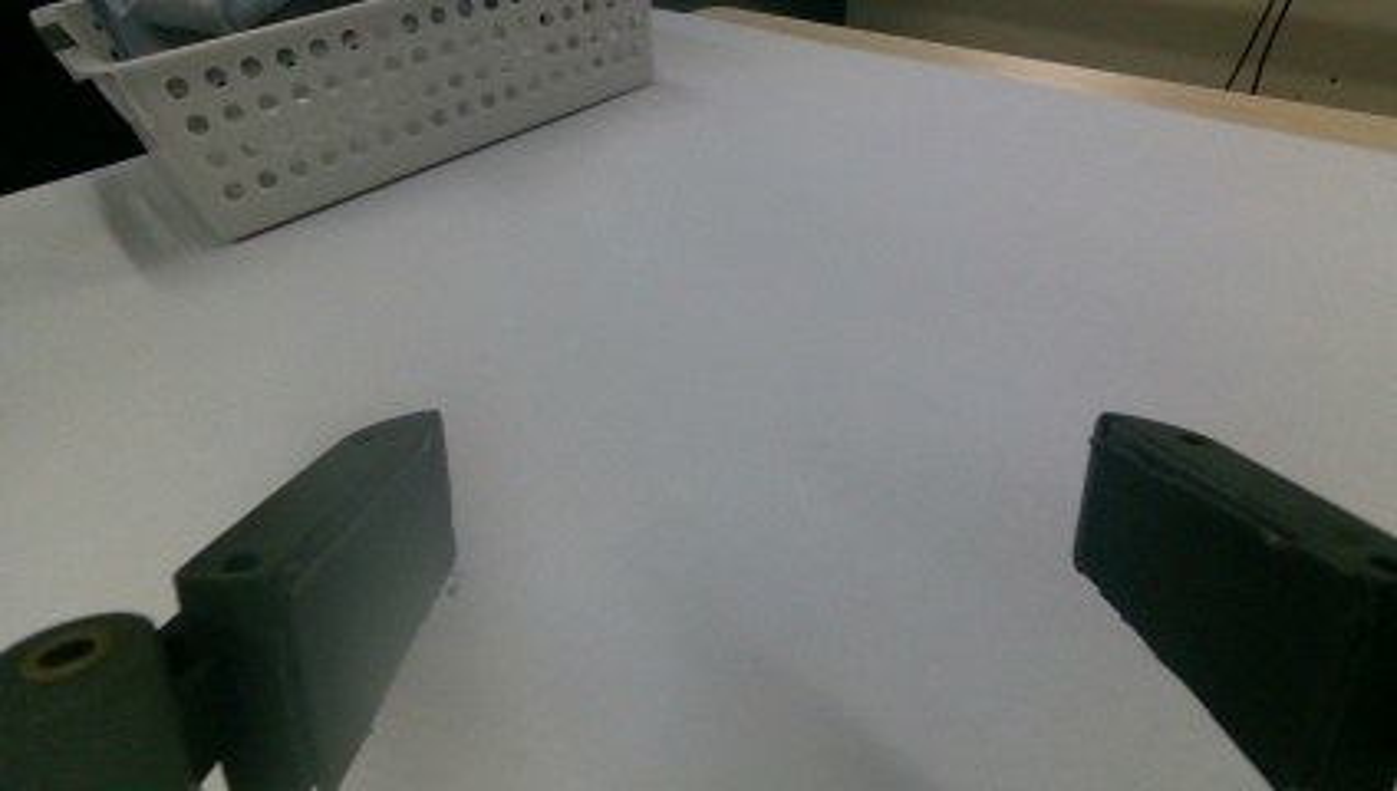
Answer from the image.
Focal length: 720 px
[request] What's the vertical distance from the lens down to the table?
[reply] 15.1 centimeters
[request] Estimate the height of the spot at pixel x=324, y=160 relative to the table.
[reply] 2.3 centimeters
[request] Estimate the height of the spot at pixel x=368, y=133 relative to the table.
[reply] 2.9 centimeters
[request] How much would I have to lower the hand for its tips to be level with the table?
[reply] 7.1 centimeters
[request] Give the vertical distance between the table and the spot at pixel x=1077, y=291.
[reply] 0.0 centimeters
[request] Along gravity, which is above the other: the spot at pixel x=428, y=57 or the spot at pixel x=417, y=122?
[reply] The spot at pixel x=428, y=57
